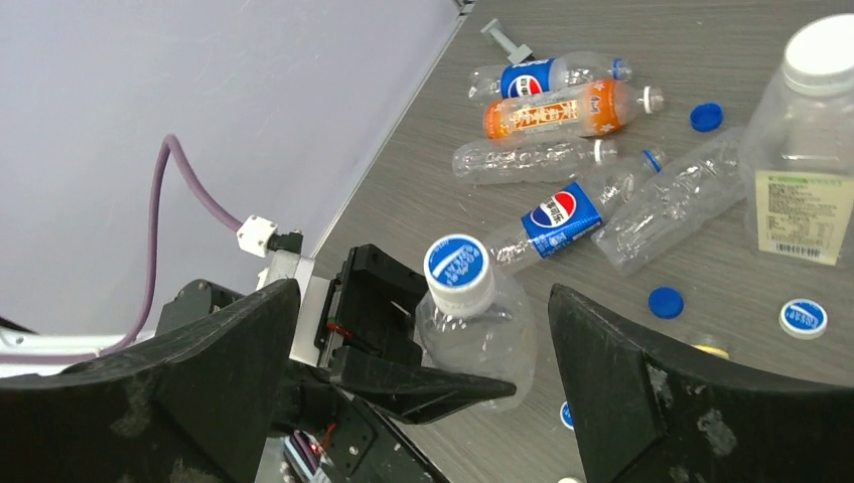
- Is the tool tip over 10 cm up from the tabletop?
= Yes
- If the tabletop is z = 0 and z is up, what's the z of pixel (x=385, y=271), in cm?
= 26.0
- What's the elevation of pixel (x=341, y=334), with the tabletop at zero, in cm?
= 27.1
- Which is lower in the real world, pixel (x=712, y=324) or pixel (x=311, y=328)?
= pixel (x=712, y=324)
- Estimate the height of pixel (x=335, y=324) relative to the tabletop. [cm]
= 28.2
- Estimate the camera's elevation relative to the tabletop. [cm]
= 47.1
